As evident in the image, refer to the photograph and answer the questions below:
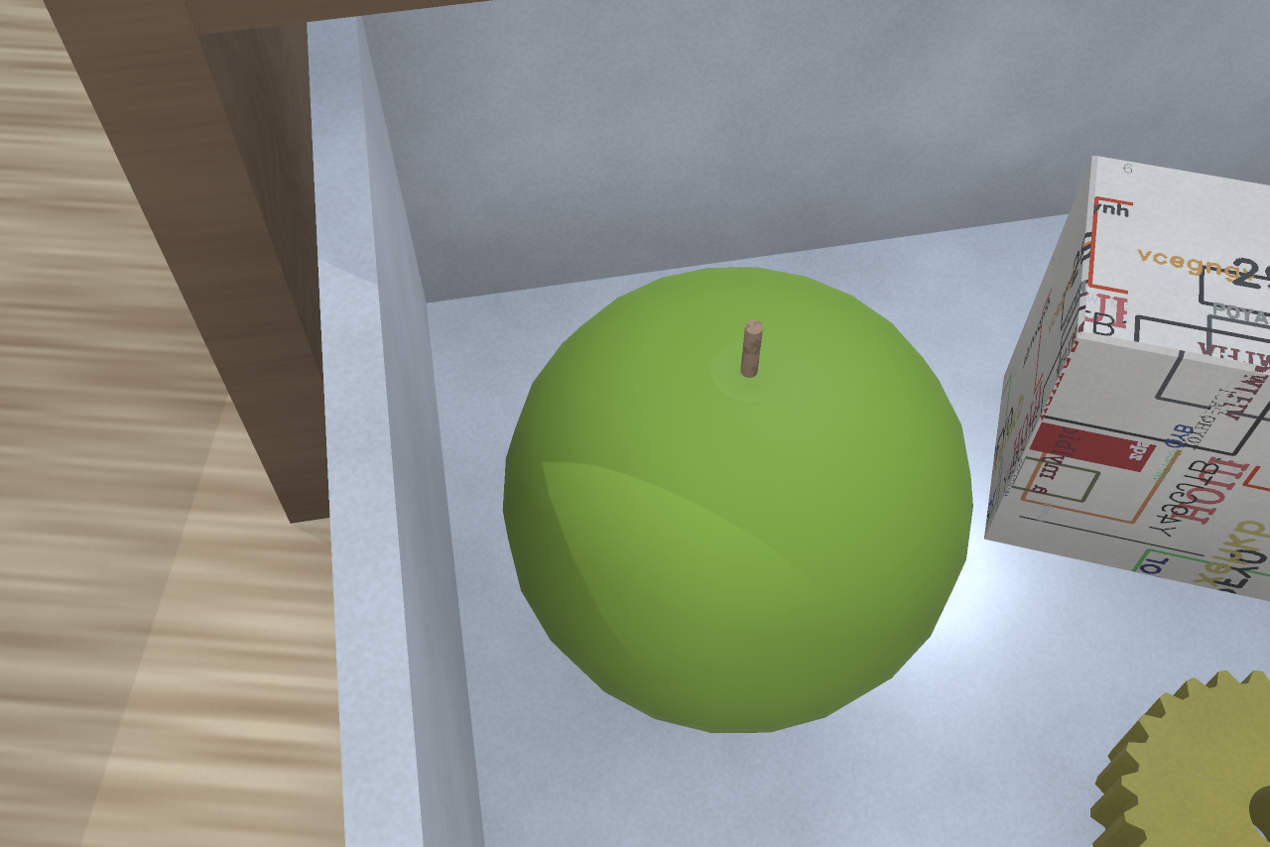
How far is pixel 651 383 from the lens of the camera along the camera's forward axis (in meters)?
0.183

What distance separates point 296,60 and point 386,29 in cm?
5.4

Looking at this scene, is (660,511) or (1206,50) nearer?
(660,511)

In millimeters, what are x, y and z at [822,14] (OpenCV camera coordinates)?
(35, -76, 235)

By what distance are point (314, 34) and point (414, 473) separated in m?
0.075

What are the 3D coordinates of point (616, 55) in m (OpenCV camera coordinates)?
(-0.003, -0.069, 0.234)

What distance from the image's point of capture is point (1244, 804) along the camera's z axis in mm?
201

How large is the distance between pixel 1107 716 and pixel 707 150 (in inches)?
5.25

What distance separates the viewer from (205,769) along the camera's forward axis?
244mm

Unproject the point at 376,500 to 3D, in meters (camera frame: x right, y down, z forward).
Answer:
(-0.032, 0.009, 0.155)

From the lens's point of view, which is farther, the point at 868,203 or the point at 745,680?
the point at 868,203

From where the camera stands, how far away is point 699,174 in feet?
0.865

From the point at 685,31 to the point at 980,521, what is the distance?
11.1cm

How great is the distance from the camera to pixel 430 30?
22.3cm

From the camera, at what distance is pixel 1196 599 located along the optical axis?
24.0 centimetres

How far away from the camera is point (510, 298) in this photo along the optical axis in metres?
0.283

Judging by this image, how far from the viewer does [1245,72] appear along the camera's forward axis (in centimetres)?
26.7

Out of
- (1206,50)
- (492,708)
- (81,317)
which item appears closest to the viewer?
(492,708)

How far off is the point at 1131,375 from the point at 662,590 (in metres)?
0.083

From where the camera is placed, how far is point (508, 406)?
266 millimetres

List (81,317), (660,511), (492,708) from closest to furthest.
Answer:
(660,511) < (492,708) < (81,317)

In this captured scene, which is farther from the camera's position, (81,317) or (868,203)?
(81,317)

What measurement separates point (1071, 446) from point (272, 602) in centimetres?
16.1
